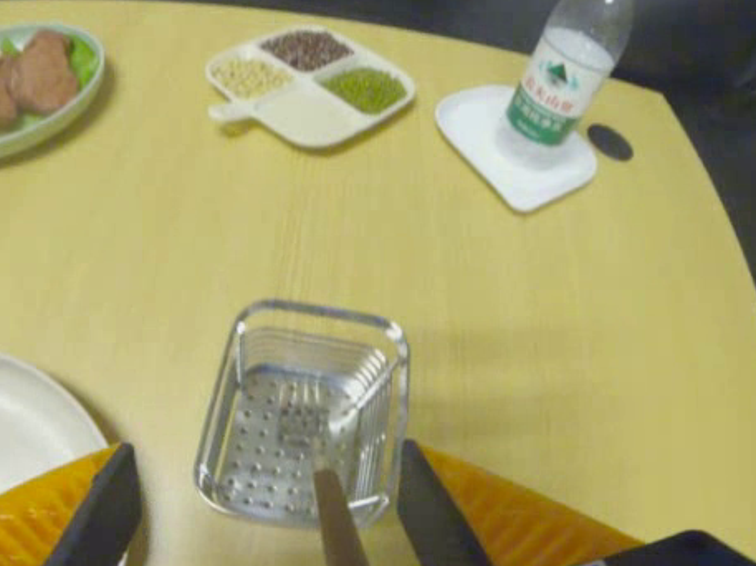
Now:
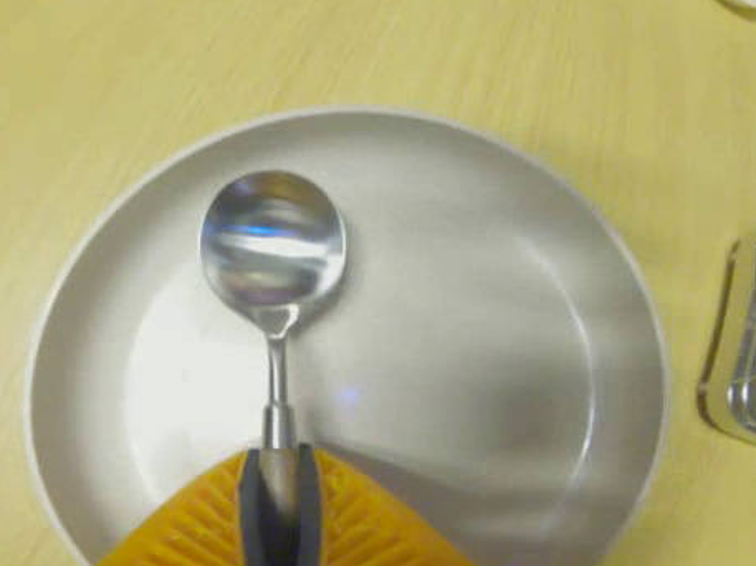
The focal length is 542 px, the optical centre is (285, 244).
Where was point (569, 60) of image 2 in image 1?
[116, 267]
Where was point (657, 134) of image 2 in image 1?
[186, 310]
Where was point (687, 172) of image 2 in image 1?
[212, 335]
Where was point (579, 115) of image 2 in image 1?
[115, 312]
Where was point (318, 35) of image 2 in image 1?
out of view
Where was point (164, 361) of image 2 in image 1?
out of view
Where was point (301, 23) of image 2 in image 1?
out of view
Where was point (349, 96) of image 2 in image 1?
out of view
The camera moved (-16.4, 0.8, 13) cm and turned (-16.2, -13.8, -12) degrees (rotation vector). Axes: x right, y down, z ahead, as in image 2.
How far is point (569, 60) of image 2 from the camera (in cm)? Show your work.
Same point in image 1: (116, 267)
Lens distortion: too large to triangulate
Estimated depth ≈ 23.5 cm
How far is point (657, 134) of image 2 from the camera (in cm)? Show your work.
Same point in image 1: (186, 310)
Lens distortion: too large to triangulate
Estimated depth ≈ 21.9 cm
